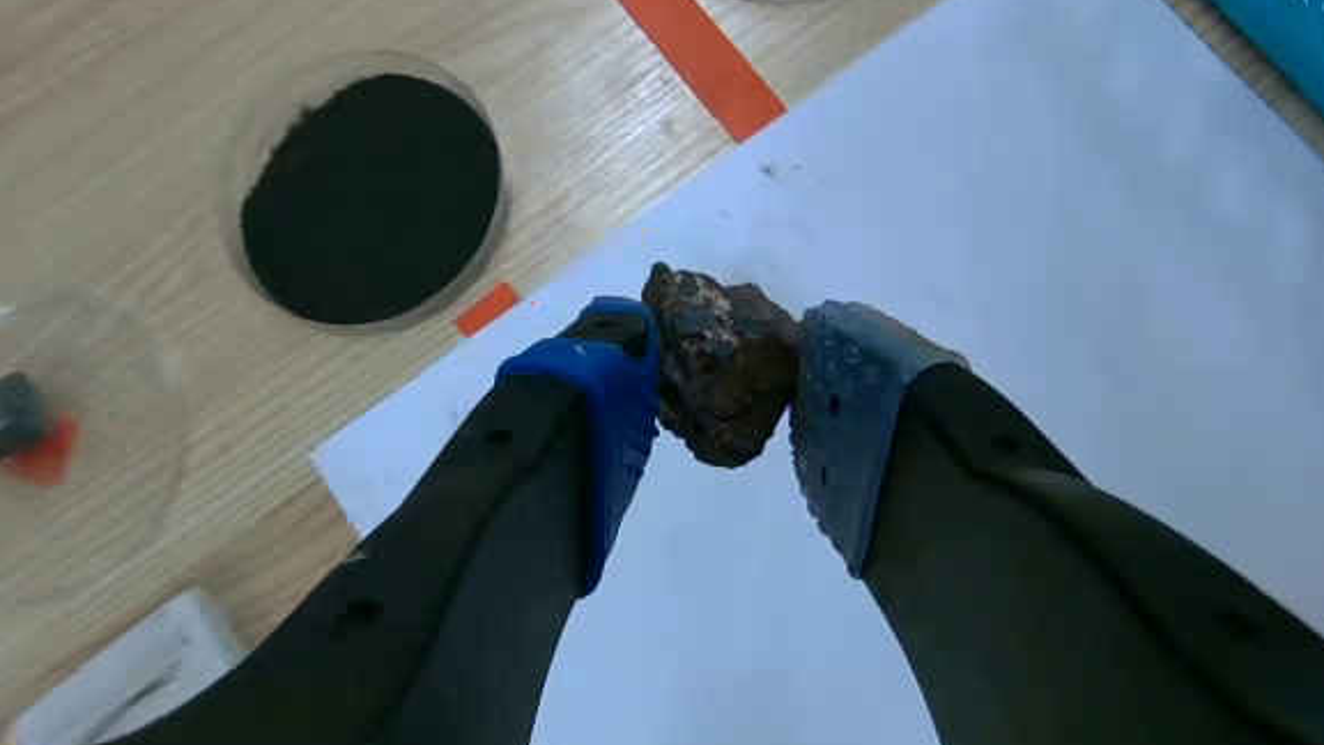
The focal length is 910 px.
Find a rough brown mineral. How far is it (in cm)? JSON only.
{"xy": [722, 362], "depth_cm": 14.3}
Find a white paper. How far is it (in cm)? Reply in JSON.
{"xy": [1056, 247], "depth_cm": 26.9}
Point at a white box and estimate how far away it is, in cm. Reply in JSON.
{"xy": [125, 672], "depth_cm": 23.9}
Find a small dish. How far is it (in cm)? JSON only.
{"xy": [113, 454], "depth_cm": 26.7}
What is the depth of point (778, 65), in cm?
28.6
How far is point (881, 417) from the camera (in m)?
0.118
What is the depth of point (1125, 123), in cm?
27.6
